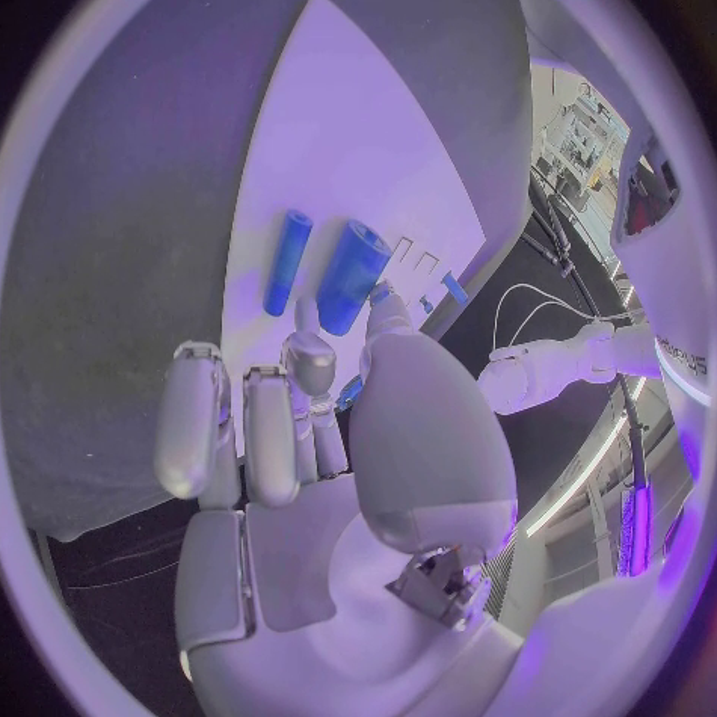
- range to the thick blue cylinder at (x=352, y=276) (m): 0.118
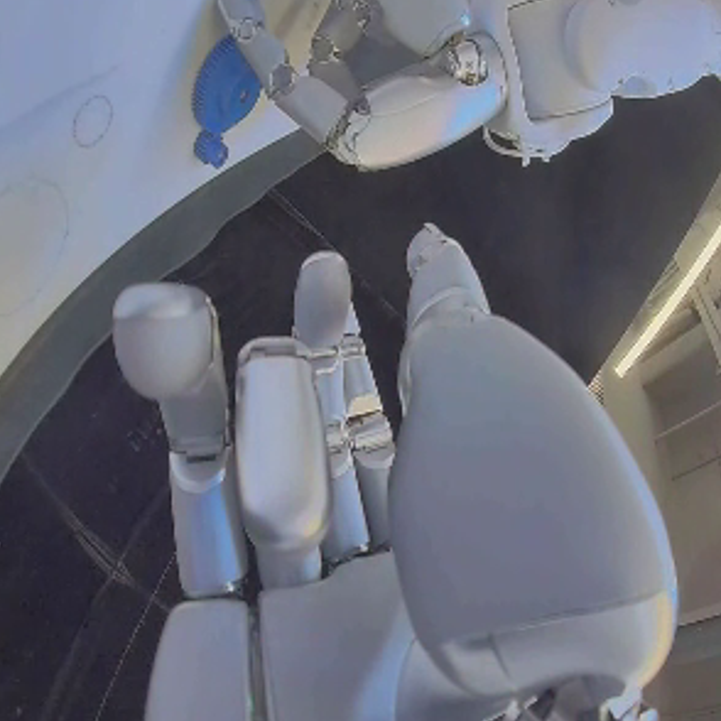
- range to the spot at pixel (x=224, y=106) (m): 0.194
